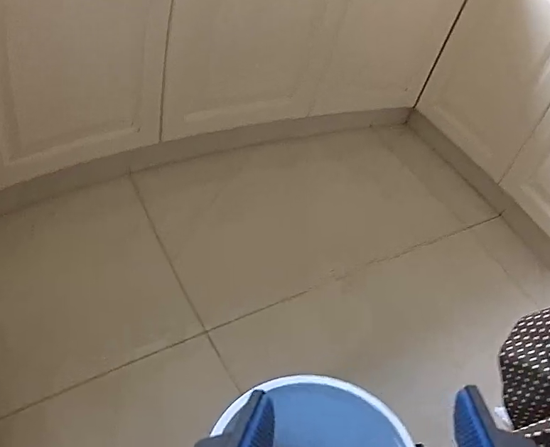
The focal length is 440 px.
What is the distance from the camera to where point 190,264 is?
893 mm

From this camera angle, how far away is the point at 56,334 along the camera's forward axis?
73.0cm

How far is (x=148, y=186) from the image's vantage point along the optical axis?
102.7cm

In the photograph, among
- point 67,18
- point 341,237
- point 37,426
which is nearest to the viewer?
point 37,426

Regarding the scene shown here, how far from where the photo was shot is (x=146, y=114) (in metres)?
0.949

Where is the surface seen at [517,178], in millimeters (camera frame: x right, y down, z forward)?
(693, -150, 1131)

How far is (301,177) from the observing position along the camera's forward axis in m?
1.152

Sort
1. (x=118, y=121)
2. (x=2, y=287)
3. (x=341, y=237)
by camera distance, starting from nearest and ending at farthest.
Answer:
(x=2, y=287), (x=118, y=121), (x=341, y=237)

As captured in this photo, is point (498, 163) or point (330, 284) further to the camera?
point (498, 163)

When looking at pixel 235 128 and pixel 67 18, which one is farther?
pixel 235 128

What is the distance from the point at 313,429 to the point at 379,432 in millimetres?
112

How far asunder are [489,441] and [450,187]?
4.265 feet

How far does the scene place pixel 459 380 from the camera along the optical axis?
80.4 centimetres

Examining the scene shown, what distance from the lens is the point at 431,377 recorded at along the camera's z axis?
800 mm

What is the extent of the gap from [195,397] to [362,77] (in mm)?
954

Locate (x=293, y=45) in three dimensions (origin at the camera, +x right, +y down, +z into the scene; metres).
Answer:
(0.028, -0.432, 1.006)

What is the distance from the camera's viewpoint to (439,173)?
131.3 cm

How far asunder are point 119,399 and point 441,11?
1.260 meters

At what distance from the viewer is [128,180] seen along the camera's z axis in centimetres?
103.4

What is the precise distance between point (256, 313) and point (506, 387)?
0.519m

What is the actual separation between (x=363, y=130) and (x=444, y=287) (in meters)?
0.623

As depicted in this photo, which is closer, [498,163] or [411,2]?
[411,2]

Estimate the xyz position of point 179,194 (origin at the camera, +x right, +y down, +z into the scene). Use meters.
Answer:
(-0.228, -0.072, 1.028)
